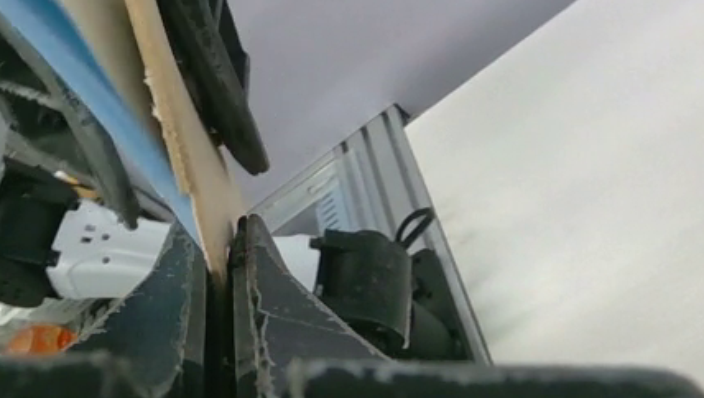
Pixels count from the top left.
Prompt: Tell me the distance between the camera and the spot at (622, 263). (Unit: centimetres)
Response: 54.8

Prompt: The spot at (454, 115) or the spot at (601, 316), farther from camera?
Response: spot at (454, 115)

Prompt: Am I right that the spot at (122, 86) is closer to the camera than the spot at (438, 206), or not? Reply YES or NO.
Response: YES.

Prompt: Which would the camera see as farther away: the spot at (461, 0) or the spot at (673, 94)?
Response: spot at (461, 0)

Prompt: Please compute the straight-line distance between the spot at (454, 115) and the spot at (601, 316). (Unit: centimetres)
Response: 27.2

